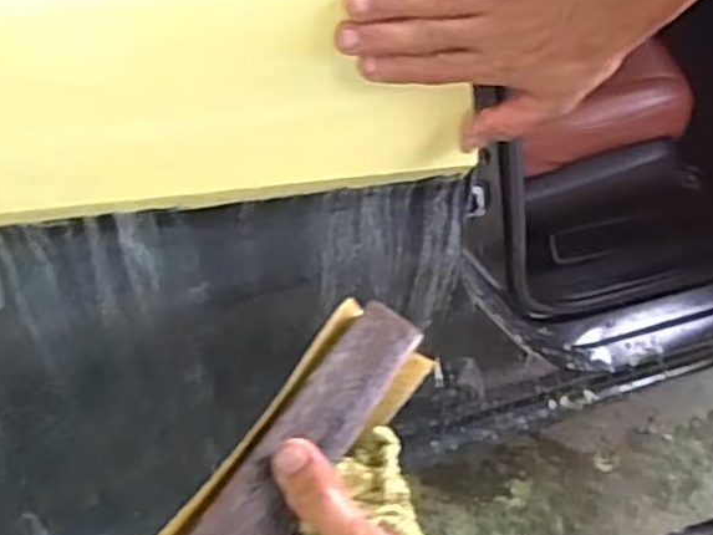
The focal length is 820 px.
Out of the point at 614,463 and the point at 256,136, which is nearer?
the point at 256,136

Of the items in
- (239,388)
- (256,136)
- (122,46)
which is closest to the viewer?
(122,46)

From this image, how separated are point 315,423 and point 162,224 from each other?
175mm

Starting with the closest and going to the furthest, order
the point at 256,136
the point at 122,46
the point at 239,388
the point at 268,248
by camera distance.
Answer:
the point at 122,46, the point at 256,136, the point at 268,248, the point at 239,388

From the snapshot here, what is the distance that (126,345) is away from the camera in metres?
0.593

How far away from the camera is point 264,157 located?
51.0 cm

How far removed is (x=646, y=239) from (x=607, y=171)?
0.162 metres

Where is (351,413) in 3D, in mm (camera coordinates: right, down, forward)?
(-2, 81, 457)

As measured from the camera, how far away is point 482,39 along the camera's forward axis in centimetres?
48.9

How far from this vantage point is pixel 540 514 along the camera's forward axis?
123.7 cm

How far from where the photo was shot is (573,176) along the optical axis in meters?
1.072

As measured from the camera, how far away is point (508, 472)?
125.4 cm

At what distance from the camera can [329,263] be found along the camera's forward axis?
605mm

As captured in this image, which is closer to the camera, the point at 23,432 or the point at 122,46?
the point at 122,46

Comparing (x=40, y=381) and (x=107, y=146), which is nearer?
(x=107, y=146)

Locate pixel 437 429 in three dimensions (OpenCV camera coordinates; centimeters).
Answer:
(10.1, 20.1, 102.1)

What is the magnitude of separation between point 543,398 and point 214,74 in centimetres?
74.3

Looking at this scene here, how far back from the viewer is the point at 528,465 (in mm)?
1267

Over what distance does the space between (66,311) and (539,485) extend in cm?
90.3

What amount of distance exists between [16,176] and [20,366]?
0.543 ft

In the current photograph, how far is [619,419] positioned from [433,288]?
2.655ft

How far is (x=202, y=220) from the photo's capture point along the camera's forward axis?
0.539 m

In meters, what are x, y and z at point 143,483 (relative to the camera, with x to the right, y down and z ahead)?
(-0.197, 0.200, 0.776)
